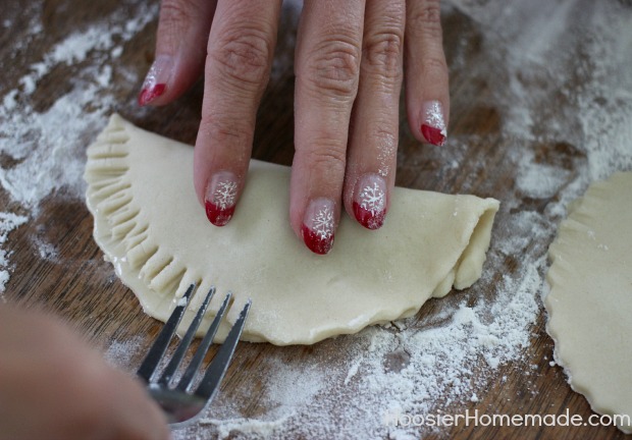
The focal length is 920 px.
* **distance camera to the folded dough at (268,243) (centimeters):** 30.5
* **the fork tine at (163,338) z-depth (centimeters):** 28.0
* **more distant of the spot at pixel (108,89) / the spot at pixel (360,356):** spot at pixel (108,89)
* **the spot at pixel (91,109) depth from viewpoint (centimeters):** 35.6
* **direct distance the spot at pixel (91,109)–the folded dough at (268,243) (centimeters):** 10.1
* **the spot at pixel (630,31) depth (from camera) (centimeters):** 37.8
